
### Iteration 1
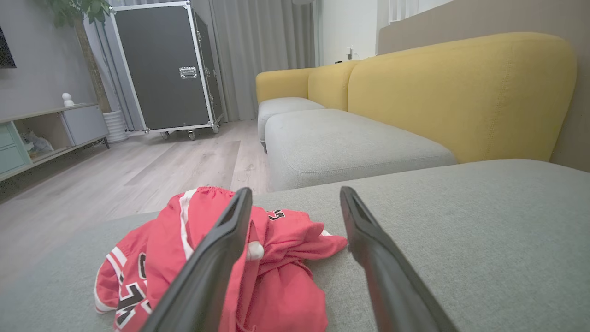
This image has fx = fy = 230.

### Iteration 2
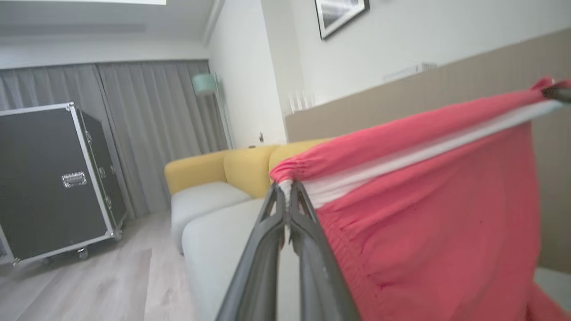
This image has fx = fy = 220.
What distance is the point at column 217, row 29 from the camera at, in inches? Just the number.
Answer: 102.4
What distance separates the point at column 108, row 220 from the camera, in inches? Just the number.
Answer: 71.8
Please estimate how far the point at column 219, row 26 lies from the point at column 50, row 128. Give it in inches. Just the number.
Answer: 77.1
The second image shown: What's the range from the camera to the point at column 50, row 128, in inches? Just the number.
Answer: 62.7
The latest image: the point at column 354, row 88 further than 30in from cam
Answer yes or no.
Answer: yes
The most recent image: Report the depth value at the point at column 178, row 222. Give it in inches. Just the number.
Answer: 55.1
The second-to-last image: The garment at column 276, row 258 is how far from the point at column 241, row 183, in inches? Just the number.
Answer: 47.4
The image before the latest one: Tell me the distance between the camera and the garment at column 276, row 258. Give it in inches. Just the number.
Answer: 8.0
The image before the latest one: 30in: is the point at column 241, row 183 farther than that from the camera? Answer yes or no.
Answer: yes
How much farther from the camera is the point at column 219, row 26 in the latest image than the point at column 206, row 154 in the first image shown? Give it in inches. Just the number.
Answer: 23.3
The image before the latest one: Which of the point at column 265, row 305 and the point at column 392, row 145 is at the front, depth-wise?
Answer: point at column 265, row 305
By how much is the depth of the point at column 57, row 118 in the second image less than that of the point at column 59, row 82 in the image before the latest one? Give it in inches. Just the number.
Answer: 21.0
